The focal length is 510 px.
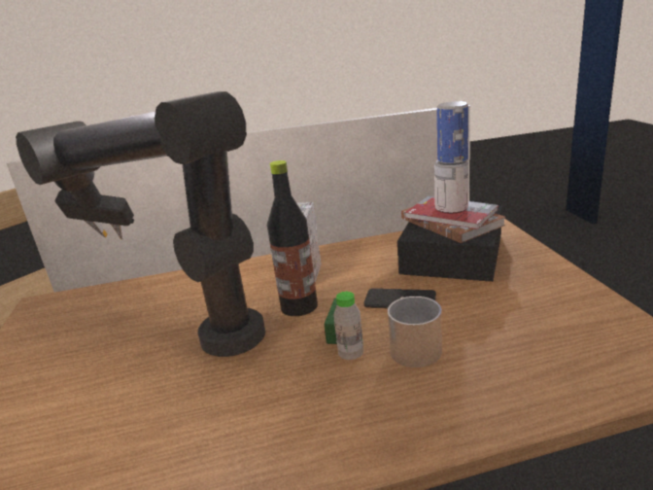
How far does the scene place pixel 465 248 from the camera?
104.3cm

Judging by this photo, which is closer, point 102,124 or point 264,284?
point 102,124

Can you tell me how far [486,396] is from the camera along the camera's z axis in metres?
0.747

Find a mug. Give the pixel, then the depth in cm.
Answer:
[415,337], 80.4 cm

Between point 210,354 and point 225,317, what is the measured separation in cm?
7.4

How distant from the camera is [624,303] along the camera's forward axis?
3.024 feet

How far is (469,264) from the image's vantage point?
1055 mm

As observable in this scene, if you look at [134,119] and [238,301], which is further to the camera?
[238,301]

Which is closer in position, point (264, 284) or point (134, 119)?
point (134, 119)

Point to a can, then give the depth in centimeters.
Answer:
[451,187], 108.6 centimeters

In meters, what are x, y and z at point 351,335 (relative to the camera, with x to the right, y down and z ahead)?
(0.042, 0.151, 0.849)

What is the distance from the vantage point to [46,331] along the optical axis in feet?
3.530

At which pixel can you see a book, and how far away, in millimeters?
(462, 219), 1080 millimeters

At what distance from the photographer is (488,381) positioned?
0.775 m

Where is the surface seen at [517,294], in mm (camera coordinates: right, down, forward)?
(383, 99, 997)

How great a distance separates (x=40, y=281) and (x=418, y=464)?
7.201ft

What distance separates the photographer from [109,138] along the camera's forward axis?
32.56 inches

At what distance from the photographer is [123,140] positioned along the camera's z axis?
2.672 feet

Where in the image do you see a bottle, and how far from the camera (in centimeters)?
(348,327), 84.1 centimeters

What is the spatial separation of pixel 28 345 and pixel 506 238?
3.477ft

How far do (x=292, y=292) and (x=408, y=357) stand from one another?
27.8 centimetres
